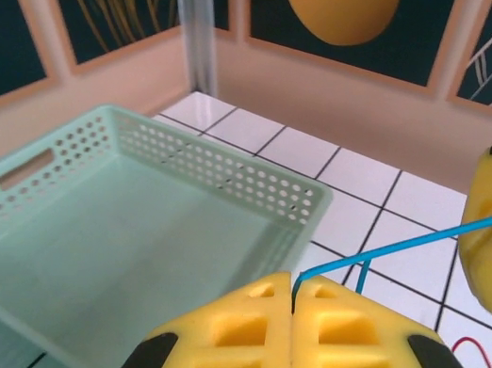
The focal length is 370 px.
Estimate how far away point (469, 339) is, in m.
0.361
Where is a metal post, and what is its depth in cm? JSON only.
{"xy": [196, 14], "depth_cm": 65.0}
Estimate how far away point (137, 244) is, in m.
0.419
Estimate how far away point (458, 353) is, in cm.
35.1
